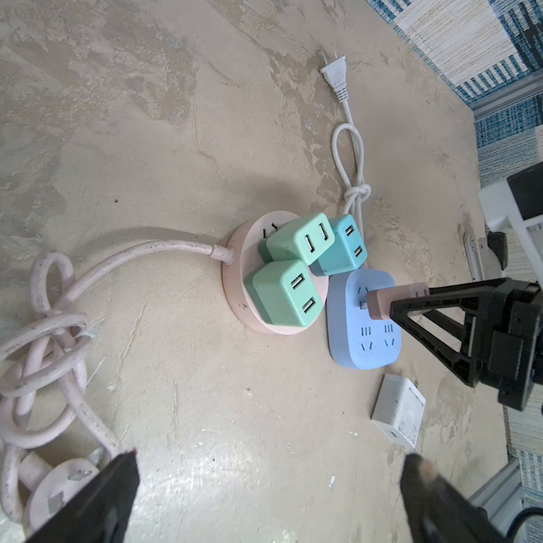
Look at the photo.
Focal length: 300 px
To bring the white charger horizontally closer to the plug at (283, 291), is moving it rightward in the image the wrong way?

yes

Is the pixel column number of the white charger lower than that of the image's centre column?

no

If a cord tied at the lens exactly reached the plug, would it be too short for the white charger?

yes

